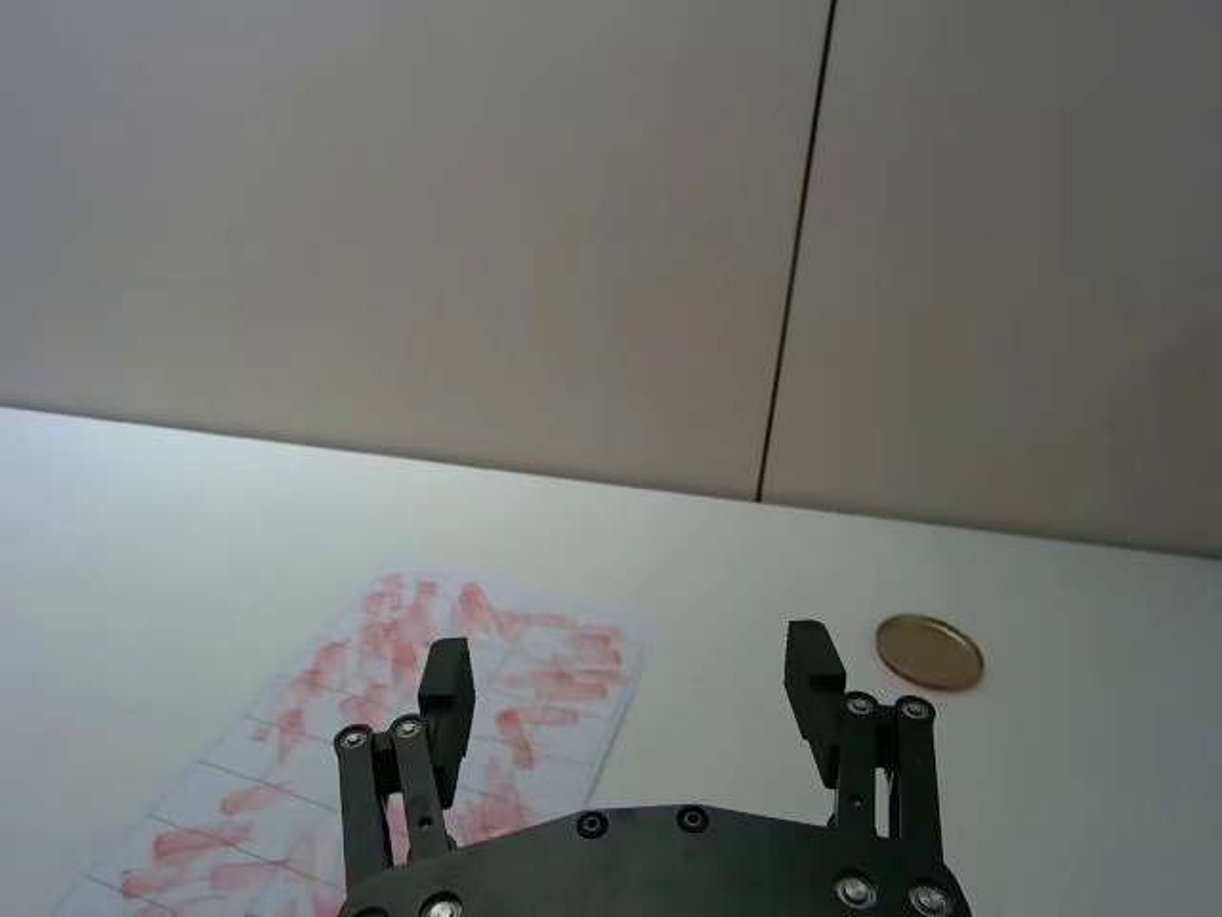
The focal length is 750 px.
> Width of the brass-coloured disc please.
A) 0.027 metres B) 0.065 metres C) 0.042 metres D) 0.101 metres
B
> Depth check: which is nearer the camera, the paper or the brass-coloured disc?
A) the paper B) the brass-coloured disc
A
